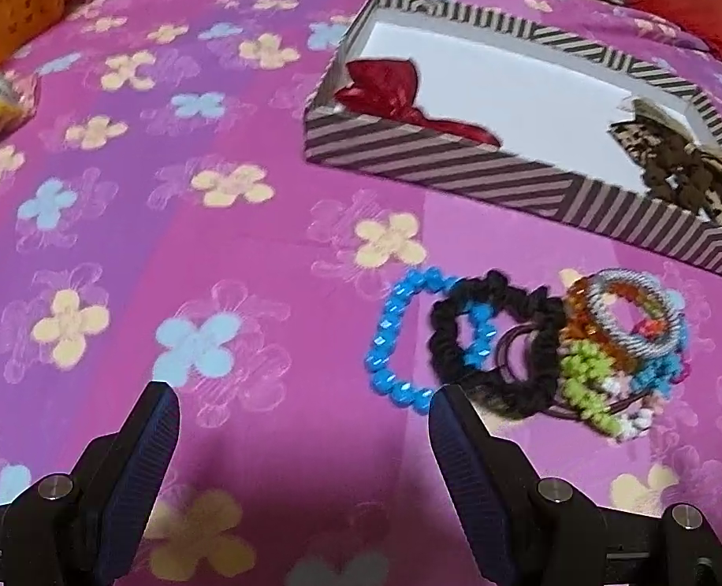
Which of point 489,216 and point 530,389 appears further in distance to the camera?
point 489,216

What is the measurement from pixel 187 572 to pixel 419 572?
0.080 meters

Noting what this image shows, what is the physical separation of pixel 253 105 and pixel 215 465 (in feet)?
0.770

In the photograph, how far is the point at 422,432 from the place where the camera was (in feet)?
0.599

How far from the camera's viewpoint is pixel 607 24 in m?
0.472

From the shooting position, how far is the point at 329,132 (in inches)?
9.76

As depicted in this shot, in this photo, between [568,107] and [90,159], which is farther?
[568,107]

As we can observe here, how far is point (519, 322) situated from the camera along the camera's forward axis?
0.715 feet

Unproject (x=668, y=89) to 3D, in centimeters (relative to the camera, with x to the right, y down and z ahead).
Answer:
(30.3, -18.9, 37.1)

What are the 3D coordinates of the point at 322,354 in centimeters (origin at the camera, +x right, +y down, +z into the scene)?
(-1.5, 2.5, 19.8)

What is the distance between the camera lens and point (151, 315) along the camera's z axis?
19.9 cm

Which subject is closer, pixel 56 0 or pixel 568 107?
pixel 568 107

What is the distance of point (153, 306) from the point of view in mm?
202

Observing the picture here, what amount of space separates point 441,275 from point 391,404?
0.217 ft

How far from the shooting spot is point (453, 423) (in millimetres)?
106

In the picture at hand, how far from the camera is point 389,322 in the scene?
205 millimetres

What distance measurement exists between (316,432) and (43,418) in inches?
4.42
